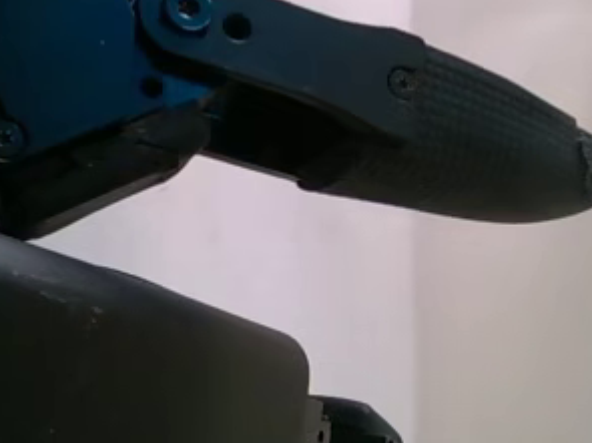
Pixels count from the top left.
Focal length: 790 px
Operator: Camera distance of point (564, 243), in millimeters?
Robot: 725
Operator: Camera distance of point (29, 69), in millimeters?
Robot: 82
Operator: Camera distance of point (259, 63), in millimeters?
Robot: 91
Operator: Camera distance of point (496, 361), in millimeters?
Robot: 707
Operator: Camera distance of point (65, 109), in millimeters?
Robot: 84
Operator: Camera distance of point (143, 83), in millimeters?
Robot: 89
